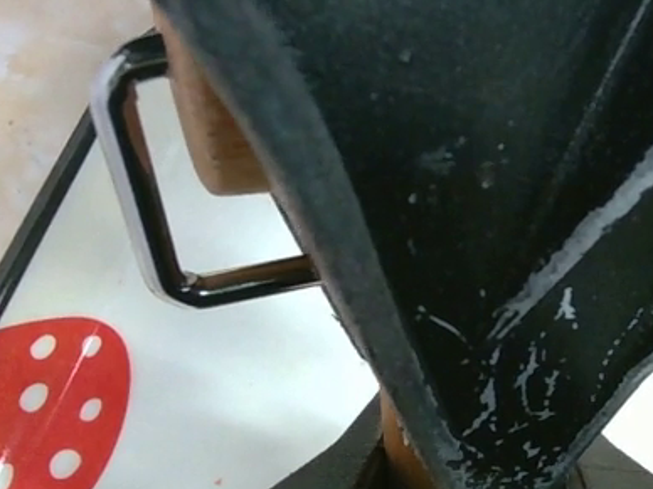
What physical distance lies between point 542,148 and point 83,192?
175 millimetres

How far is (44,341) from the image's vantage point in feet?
0.673

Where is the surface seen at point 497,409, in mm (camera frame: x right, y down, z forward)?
(17, 16, 70)

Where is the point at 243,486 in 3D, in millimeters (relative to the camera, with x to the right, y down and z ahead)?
(-22, 66, 202)

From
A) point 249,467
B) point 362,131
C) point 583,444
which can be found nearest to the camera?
point 362,131

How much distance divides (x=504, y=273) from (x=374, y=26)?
2.4 cm

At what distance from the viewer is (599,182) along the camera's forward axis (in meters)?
0.059

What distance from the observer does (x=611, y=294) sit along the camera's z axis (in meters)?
0.065

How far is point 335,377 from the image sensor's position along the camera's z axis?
209 mm

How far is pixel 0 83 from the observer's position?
217 millimetres

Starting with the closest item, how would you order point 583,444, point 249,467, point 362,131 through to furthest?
point 362,131, point 583,444, point 249,467

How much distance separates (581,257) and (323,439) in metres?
0.155

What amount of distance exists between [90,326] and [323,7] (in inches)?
6.80

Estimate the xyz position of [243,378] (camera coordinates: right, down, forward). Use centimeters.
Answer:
(-2.2, 3.7, 20.7)

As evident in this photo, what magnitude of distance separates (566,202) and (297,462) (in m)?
0.160

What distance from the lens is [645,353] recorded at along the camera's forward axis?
0.069 m

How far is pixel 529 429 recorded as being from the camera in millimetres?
72

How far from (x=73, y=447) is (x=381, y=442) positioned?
0.393ft

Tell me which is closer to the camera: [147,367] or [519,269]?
[519,269]

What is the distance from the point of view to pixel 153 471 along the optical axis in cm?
20.2

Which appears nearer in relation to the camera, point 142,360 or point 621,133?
point 621,133

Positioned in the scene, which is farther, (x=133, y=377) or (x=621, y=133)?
(x=133, y=377)

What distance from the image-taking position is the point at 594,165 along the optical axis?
0.059 meters
